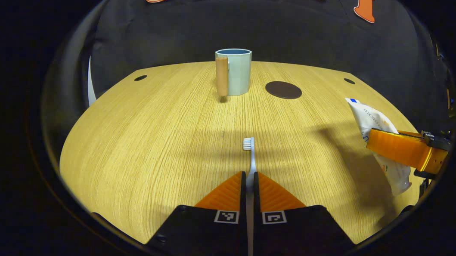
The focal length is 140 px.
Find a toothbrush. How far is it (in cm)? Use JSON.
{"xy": [252, 168], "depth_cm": 15.7}
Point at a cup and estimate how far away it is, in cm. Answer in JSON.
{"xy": [235, 71], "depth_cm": 27.6}
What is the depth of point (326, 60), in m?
0.515
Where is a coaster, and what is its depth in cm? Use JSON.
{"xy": [283, 89], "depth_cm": 34.5}
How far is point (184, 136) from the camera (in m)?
0.212
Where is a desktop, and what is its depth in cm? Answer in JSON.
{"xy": [152, 129], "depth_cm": 21.6}
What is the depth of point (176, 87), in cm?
35.4
